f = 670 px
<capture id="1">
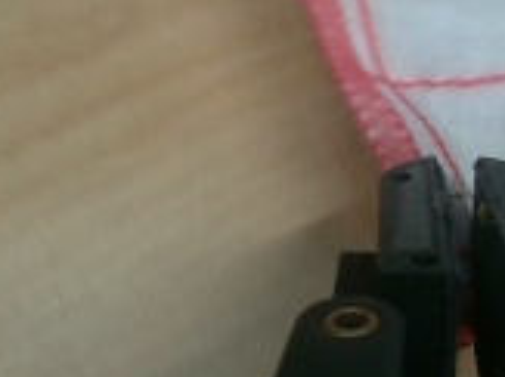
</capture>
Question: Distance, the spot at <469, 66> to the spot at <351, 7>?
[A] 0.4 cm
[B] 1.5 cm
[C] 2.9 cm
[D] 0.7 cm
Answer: [C]

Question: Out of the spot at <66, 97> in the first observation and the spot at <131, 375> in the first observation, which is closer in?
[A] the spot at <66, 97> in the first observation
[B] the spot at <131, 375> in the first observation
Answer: [B]

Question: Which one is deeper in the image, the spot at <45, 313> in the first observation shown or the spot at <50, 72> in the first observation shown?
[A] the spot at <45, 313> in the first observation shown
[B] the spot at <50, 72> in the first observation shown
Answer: [B]

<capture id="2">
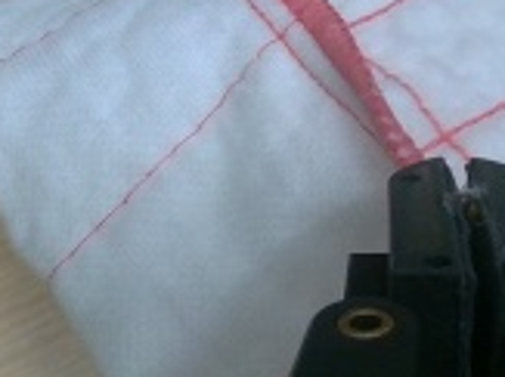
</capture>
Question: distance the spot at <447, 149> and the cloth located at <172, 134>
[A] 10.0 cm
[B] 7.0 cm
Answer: [B]

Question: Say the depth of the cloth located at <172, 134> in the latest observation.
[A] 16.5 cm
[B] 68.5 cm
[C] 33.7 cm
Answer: [A]

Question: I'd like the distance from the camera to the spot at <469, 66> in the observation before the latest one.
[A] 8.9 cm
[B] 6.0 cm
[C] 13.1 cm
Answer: [C]

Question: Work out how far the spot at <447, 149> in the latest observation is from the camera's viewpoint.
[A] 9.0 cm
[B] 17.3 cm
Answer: [B]

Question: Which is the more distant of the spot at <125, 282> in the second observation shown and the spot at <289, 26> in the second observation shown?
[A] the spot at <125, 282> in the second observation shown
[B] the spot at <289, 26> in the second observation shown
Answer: [B]

